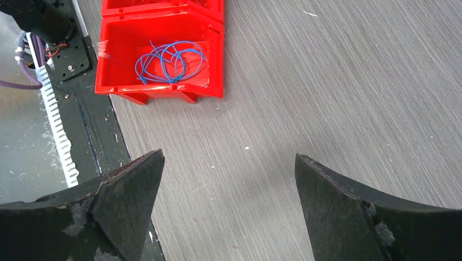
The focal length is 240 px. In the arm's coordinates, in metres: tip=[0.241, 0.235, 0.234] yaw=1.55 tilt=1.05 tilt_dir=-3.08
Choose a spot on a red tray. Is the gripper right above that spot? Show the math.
Red tray: at (167, 26)
Where the gripper would land: (252, 165)
Gap right in the image ~ -0.126 m
Gap up in the image ~ 0.212 m
Image right, in the arm's axes = (cos(yaw), sin(yaw)) = (cos(1.55), sin(1.55)) = (0.021, 1.000)
Image up, in the arm's axes = (-sin(yaw), cos(yaw)) = (-1.000, 0.021)
Move = gap right * image right + gap up * image up = -0.126 * (0.021, 1.000) + 0.212 * (-1.000, 0.021) = (-0.215, -0.122) m
Goal = tip + move = (0.241, 0.235) + (-0.215, -0.122) = (0.026, 0.113) m
Distance to move = sqrt((-0.215)**2 + (-0.122)**2) = 0.247 m
Lined up (within 0.02 m)? 0.247 >= 0.02, so no
